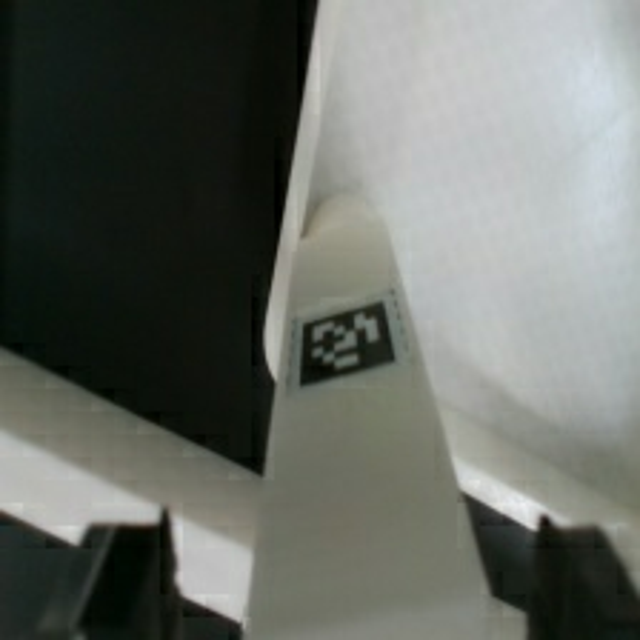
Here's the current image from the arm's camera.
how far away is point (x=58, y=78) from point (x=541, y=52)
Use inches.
7.0 inches
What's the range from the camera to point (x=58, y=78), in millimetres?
I'd estimate 168 millimetres.
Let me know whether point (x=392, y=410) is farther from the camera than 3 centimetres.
Yes
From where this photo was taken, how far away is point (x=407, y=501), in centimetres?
It's roughly 6.8 centimetres from the lens.
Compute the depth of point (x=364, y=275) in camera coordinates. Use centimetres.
Somewhere near 12.6 centimetres.
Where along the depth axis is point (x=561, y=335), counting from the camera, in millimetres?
The depth is 184 millimetres.
